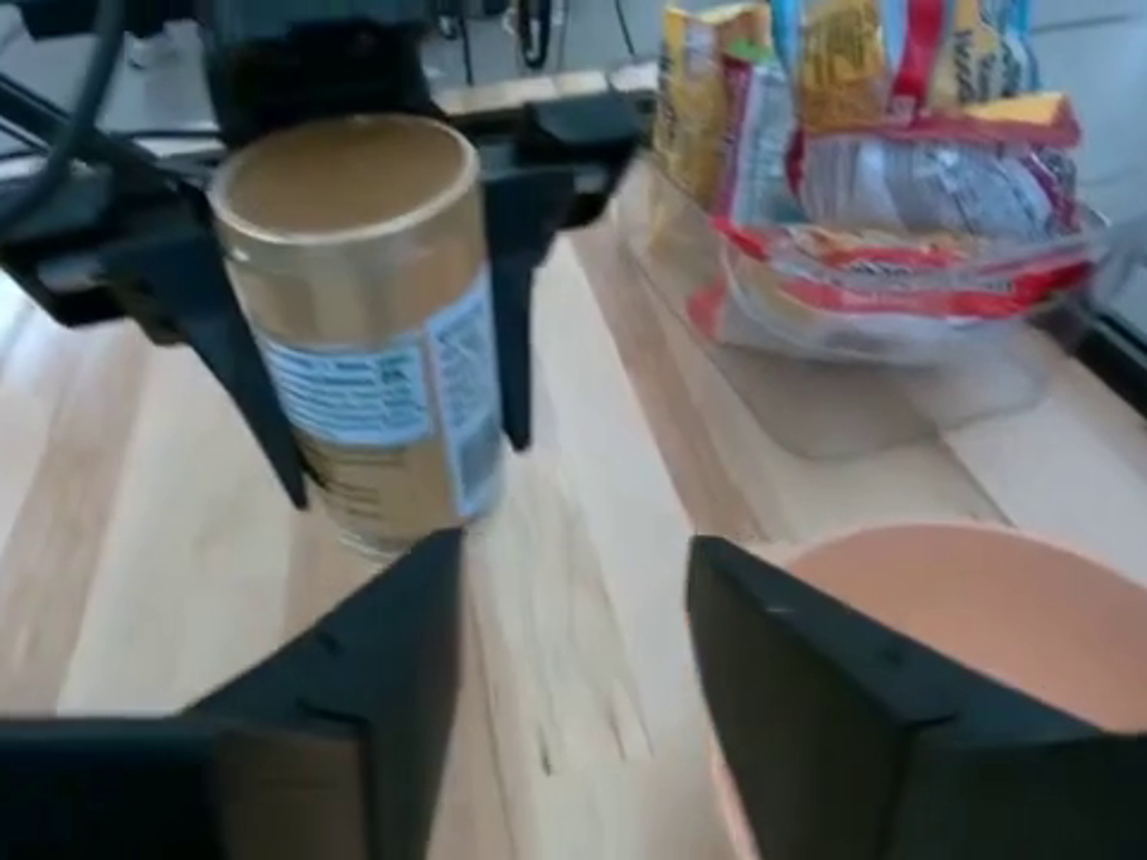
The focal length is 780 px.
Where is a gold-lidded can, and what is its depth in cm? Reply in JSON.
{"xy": [350, 216], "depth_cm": 16.2}
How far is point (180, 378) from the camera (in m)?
0.442
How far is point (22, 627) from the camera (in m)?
0.327
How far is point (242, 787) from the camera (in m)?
0.037
